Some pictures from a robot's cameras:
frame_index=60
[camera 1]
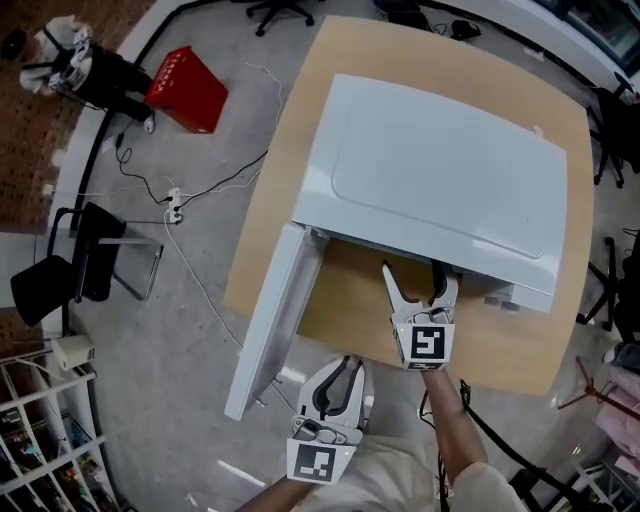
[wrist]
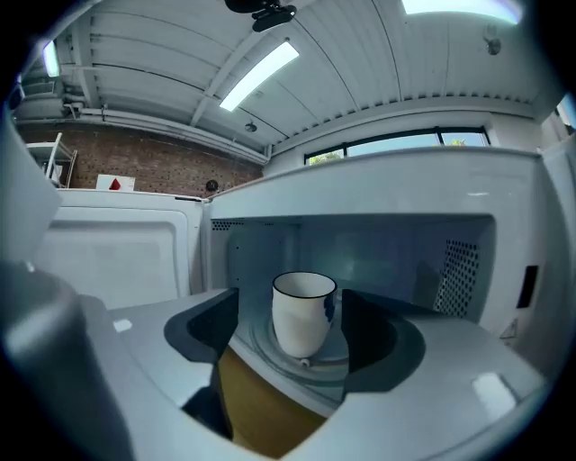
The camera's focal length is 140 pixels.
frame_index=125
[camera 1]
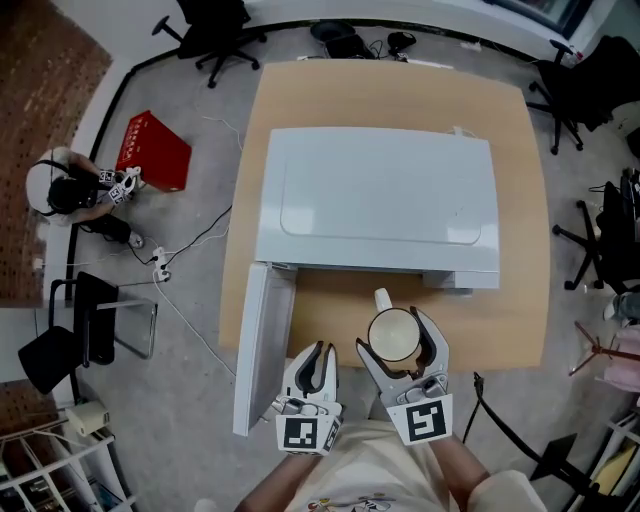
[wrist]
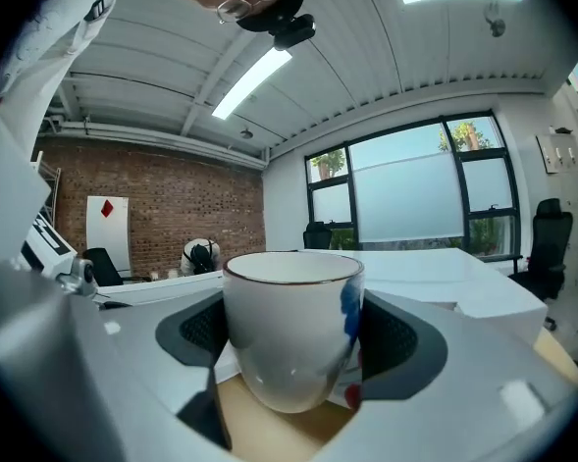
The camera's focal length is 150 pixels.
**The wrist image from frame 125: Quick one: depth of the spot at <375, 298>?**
Roughly 6.6 cm

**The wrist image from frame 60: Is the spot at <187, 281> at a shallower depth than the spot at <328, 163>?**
No

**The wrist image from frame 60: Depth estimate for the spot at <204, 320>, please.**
Roughly 5.0 cm

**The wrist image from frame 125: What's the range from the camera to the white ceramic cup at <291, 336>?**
Roughly 5.3 cm

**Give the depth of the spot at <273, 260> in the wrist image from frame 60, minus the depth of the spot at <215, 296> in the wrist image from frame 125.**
25.2 cm

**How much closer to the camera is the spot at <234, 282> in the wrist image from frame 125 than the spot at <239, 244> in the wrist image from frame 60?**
18.0 cm

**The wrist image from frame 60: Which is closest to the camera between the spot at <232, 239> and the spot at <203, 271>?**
The spot at <203, 271>

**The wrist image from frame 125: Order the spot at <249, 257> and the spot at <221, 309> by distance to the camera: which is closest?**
The spot at <221, 309>

